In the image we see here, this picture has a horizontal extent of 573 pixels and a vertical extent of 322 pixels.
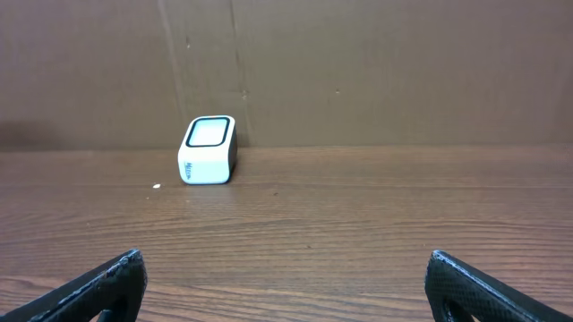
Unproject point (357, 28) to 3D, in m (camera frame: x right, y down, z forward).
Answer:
(0.135, -0.241, 0.528)

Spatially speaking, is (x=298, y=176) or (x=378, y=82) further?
(x=378, y=82)

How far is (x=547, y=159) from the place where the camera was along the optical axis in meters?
0.51

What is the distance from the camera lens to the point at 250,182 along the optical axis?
0.51 meters

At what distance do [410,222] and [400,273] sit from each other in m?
0.09

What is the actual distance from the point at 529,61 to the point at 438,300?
2.019ft

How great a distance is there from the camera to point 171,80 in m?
0.62

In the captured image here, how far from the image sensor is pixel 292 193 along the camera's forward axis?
1.540 ft

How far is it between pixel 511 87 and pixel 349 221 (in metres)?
0.42

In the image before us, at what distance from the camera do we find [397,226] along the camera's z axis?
37.9 centimetres

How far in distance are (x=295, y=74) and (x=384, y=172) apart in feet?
0.83

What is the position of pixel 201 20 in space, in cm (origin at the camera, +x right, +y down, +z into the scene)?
(-15.8, -27.0, 55.8)

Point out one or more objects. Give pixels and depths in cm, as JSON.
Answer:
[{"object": "scanner", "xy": [208, 149], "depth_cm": 49.9}]

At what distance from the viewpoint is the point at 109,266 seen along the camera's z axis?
79mm

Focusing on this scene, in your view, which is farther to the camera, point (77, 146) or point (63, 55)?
point (77, 146)

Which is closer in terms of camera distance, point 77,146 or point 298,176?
point 298,176

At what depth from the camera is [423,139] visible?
596 mm

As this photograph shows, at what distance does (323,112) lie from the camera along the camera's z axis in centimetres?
60.3
